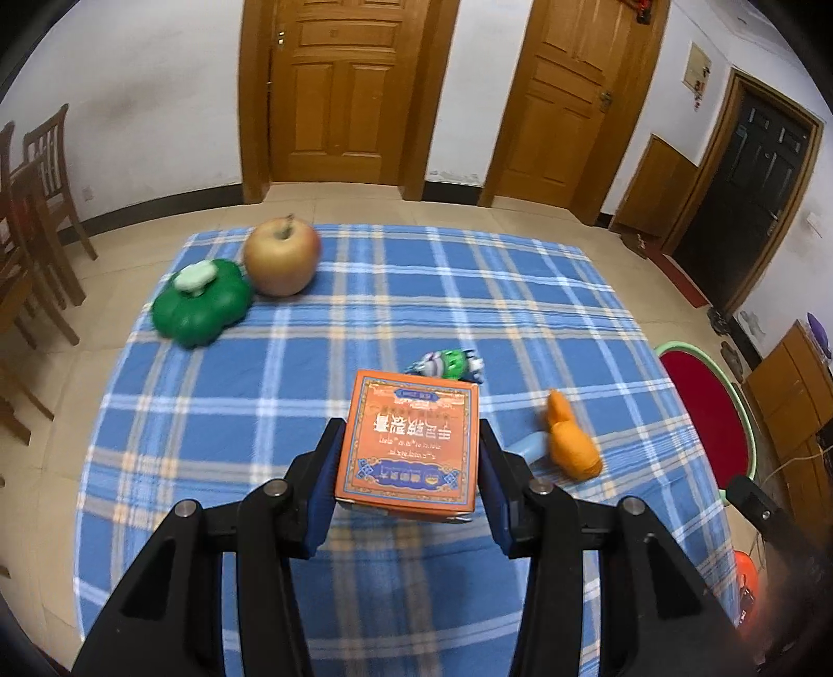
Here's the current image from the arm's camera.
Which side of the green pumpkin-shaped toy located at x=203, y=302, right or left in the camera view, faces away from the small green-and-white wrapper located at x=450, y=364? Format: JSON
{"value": "left"}
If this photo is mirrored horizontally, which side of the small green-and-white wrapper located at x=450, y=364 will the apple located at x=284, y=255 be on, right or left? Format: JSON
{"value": "right"}
